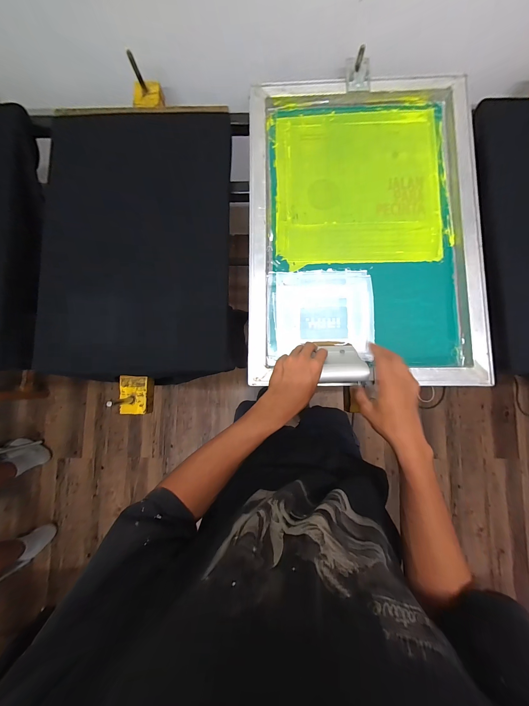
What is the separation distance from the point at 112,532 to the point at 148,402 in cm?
29.1

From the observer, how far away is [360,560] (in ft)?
0.81

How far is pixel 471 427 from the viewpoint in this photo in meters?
1.30

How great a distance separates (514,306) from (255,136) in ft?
2.76

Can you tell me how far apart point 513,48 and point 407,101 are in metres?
0.37

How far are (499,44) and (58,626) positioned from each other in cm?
132.1

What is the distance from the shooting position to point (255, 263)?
1.690 feet

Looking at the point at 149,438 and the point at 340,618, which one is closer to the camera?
the point at 340,618

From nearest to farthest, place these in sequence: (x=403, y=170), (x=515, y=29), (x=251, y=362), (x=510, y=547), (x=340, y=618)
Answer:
(x=340, y=618)
(x=251, y=362)
(x=403, y=170)
(x=515, y=29)
(x=510, y=547)

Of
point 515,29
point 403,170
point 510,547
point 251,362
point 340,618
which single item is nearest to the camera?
point 340,618

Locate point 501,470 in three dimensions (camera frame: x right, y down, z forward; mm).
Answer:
(1228, 610, 1288)

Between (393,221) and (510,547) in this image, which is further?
(510,547)

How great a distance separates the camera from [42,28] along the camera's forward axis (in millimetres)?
850

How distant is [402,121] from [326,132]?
0.17 meters

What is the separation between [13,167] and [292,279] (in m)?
0.76

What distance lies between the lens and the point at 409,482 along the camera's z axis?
0.33m

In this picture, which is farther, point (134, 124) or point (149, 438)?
point (149, 438)

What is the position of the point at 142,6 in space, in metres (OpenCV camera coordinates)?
(-0.322, -0.909, 0.654)

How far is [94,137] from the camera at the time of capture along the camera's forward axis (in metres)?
0.58

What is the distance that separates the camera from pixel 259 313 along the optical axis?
506 millimetres

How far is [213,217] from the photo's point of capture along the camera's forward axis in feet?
1.97

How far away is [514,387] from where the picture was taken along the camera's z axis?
130.6 centimetres

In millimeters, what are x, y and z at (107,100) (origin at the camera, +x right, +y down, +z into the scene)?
(-674, -1079, 1065)
